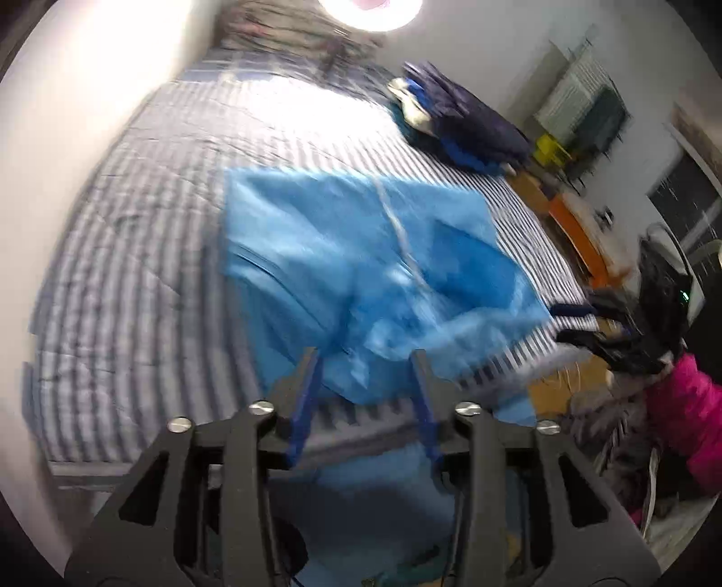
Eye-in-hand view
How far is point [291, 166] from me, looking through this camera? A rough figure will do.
0.36 meters
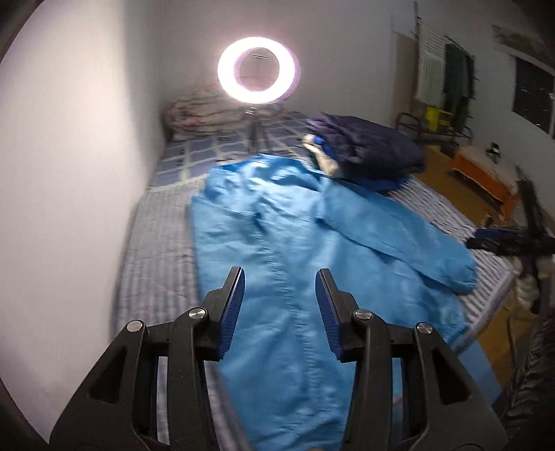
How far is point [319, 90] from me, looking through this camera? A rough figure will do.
1.50 meters
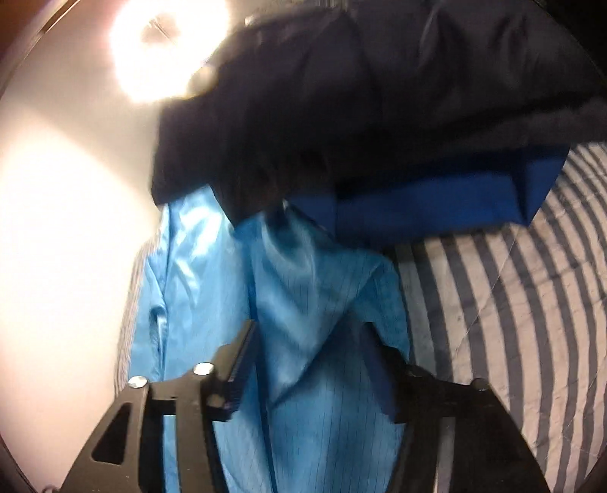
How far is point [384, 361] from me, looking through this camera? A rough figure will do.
0.08 meters
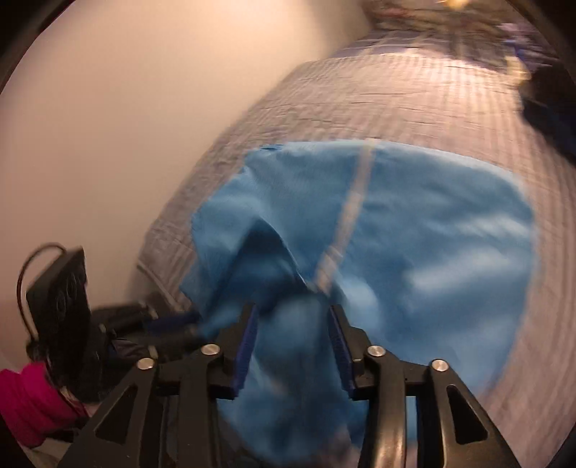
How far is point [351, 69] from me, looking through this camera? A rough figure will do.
0.41 meters
